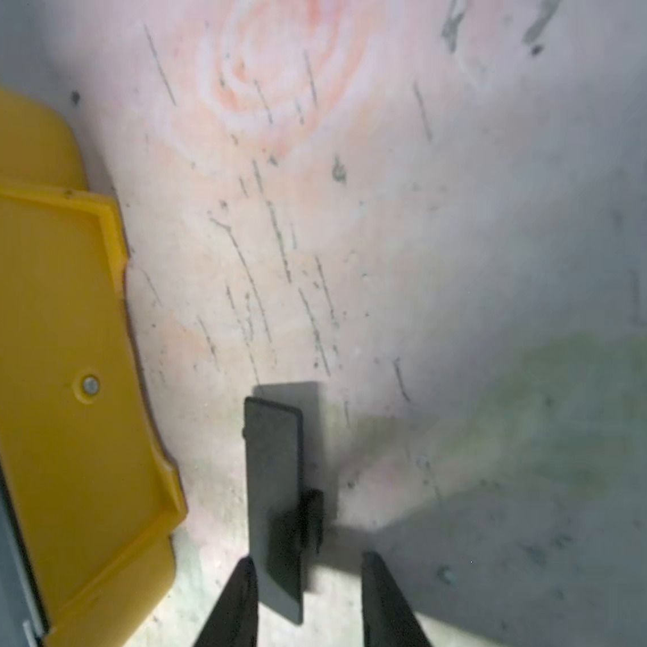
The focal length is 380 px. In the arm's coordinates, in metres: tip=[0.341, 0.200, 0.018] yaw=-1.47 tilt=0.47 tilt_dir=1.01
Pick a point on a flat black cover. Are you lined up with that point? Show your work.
Flat black cover: at (275, 473)
Where the gripper would land: (303, 568)
Error right in the picture ≈ -0.008 m
Error up in the picture ≈ 0.022 m
Picture right, in the arm's axes = (cos(yaw), sin(yaw)) = (cos(-1.47), sin(-1.47)) = (0.101, -0.995)
Picture up, in the arm's axes = (-sin(yaw), cos(yaw)) = (0.995, 0.101)
Move = error right * picture right + error up * picture up = -0.008 * (0.101, -0.995) + 0.022 * (0.995, 0.101) = (0.021, 0.010) m
Target = tip + move = (0.341, 0.200) + (0.021, 0.010) = (0.362, 0.210) m
Length of the move = sqrt(0.021^2 + 0.010^2) = 0.023 m
Lined up (within 0.02 m)? 0.023 >= 0.02, so no
